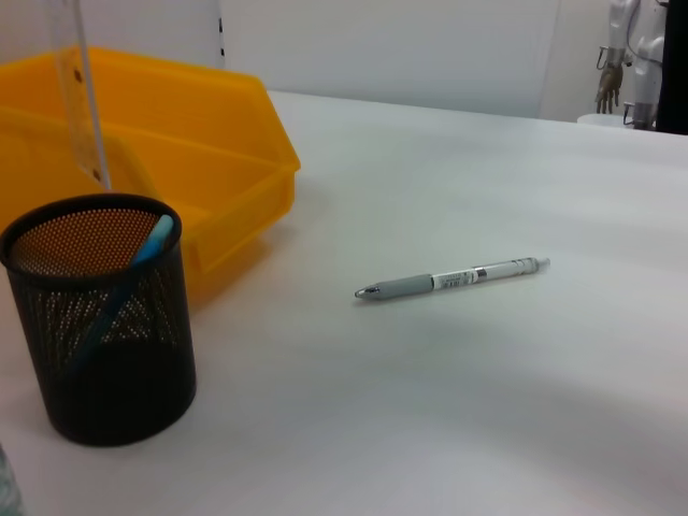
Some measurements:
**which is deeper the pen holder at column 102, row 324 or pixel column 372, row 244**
Measured from the camera, the farther of the pen holder at column 102, row 324 and pixel column 372, row 244 is pixel column 372, row 244.

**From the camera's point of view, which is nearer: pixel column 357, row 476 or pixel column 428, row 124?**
In the depth comparison of pixel column 357, row 476 and pixel column 428, row 124, the closer one is pixel column 357, row 476.

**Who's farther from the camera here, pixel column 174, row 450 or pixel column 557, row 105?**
Out of pixel column 174, row 450 and pixel column 557, row 105, the one further from the camera is pixel column 557, row 105.

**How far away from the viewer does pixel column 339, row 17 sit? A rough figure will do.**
From the lens, pixel column 339, row 17 is about 0.79 m away.

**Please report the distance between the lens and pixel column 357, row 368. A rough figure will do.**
From the viewpoint of this photo, pixel column 357, row 368 is 0.39 m away.

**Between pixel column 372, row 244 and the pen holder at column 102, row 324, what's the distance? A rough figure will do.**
The direct distance between pixel column 372, row 244 and the pen holder at column 102, row 324 works out to 0.26 m.

